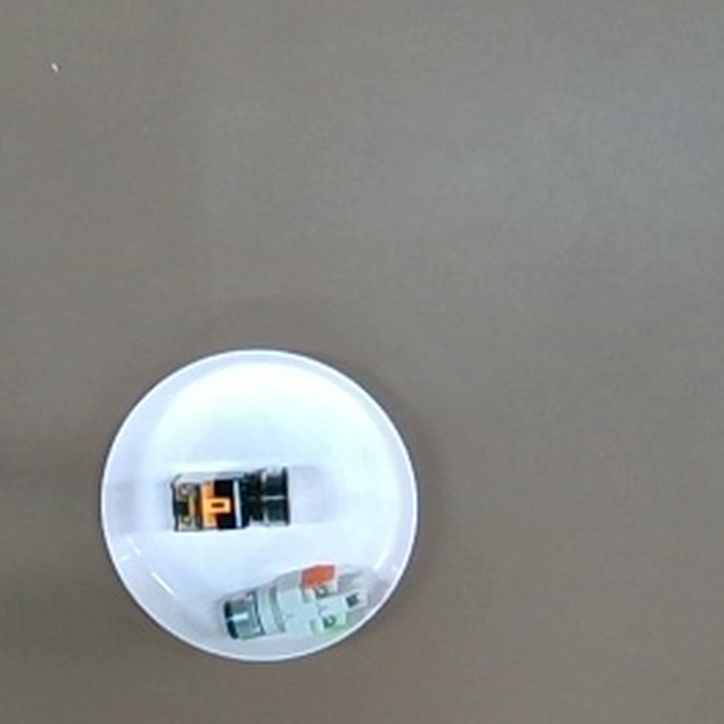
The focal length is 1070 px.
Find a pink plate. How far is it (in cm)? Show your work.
Position in the image: (163, 580)
Opposite edges: (102, 505), (418, 505)
Span in the image = 418 - 102 = 316 px
Actual span ~ 18.4 cm
Distance from the camera = focal length * actual span / span in the image = 1070 * 18.4 / 316 = 62.3 cm
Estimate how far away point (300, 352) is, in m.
0.625
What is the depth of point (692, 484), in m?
0.625
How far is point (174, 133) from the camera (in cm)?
61.3
